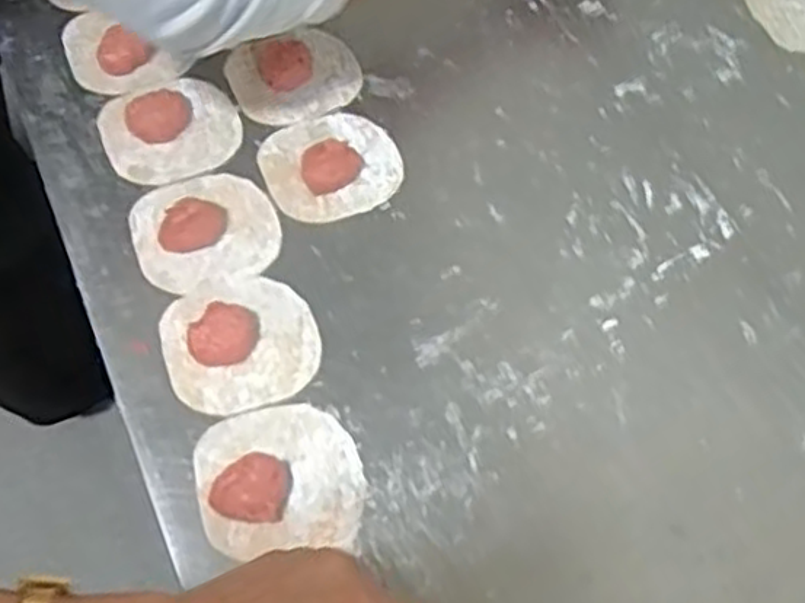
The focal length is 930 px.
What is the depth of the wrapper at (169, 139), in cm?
60.7
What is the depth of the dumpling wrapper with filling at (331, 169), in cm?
59.7
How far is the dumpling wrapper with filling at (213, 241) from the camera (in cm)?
56.8
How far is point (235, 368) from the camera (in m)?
0.53
